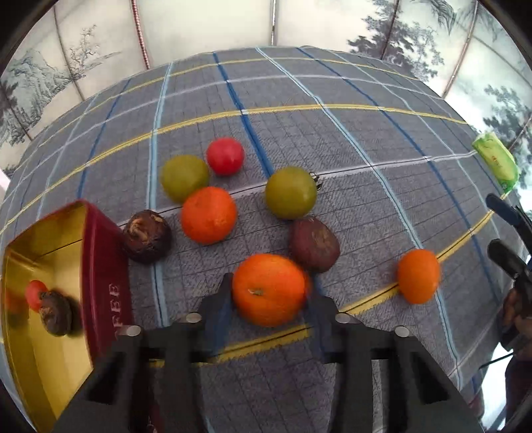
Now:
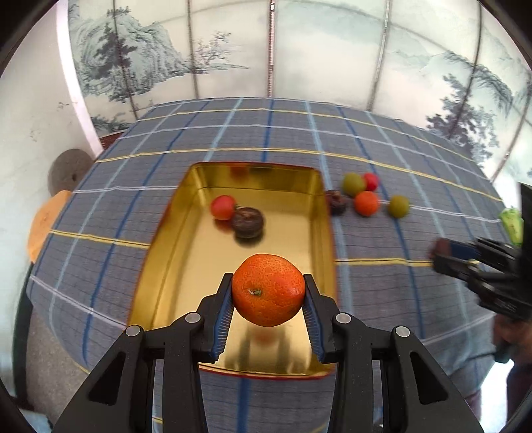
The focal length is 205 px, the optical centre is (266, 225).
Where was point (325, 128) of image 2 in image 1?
[181, 88]
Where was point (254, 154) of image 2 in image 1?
[75, 180]
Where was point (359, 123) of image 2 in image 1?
[240, 63]
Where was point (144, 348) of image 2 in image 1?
on the gripper
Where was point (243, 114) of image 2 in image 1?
[88, 116]
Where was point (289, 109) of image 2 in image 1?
[143, 82]
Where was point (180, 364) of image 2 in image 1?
on the gripper
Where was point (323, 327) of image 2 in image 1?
on the gripper
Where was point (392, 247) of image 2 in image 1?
hidden
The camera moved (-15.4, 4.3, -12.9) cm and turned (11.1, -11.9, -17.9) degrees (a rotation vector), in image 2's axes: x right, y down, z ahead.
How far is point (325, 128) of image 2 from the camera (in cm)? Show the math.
Match in image 1: (181, 88)
Lens distortion: too large to triangulate
Estimated depth ≈ 43.4 cm
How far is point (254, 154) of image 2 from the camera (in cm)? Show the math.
Match in image 1: (75, 180)
Lens distortion: too large to triangulate
Estimated depth ≈ 35.2 cm
